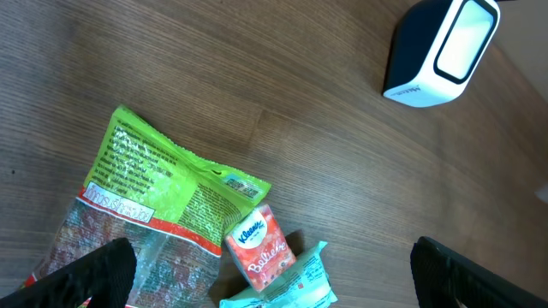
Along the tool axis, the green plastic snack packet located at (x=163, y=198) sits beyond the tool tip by 4 inches.
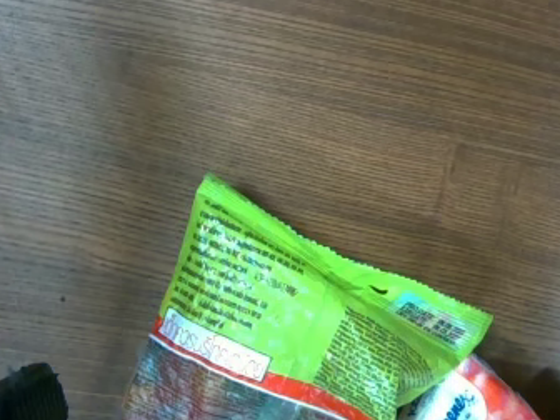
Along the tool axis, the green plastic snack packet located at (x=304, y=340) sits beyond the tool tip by 4 inches.
